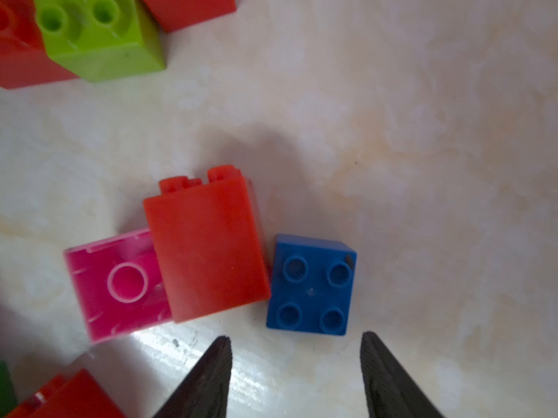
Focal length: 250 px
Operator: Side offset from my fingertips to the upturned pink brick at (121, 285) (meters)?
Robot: left: 0.06
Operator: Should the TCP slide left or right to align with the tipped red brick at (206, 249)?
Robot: left
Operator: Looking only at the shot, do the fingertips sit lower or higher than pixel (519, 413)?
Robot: higher
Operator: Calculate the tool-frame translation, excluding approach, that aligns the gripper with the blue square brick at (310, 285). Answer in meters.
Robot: right: 0.01, up: 0.02
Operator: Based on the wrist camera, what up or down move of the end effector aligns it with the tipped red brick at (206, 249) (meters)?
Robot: up: 0.04
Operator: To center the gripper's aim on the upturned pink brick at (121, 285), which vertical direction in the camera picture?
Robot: up
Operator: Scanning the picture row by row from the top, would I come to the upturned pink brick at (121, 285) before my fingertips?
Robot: yes
